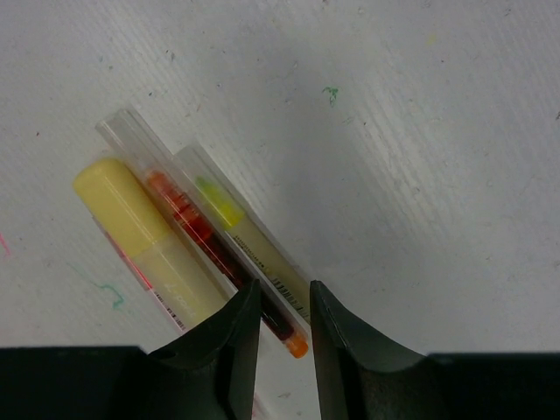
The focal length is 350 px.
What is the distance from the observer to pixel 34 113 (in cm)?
15.0

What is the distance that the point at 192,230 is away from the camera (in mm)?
155

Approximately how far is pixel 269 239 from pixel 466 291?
0.096 m

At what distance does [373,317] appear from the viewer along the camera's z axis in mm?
170

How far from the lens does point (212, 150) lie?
0.488 ft

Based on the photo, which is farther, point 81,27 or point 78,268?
point 78,268

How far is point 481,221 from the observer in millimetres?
149

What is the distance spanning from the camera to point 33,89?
0.146 meters

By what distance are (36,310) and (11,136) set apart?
94 millimetres

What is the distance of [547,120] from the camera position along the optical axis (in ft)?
0.438

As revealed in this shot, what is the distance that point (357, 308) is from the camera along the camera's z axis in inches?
6.64

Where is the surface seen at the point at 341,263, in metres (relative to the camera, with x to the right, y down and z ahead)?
(0.026, 0.023, 0.162)

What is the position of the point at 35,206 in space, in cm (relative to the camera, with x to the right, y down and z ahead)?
(-12.2, -0.5, 16.5)

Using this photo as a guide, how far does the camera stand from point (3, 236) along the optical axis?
0.173 metres

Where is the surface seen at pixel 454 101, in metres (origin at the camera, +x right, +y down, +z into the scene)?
(0.066, -0.045, 0.134)

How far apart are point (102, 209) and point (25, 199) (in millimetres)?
54

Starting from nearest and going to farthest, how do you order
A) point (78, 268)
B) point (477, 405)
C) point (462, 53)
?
1. point (477, 405)
2. point (462, 53)
3. point (78, 268)

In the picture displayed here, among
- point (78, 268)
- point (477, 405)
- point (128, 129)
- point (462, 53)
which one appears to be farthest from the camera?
point (78, 268)

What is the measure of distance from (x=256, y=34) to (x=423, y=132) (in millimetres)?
77

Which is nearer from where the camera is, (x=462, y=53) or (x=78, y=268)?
(x=462, y=53)

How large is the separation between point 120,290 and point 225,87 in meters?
0.116

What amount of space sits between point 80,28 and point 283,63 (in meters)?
0.083

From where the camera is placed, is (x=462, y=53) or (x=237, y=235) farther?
(x=237, y=235)
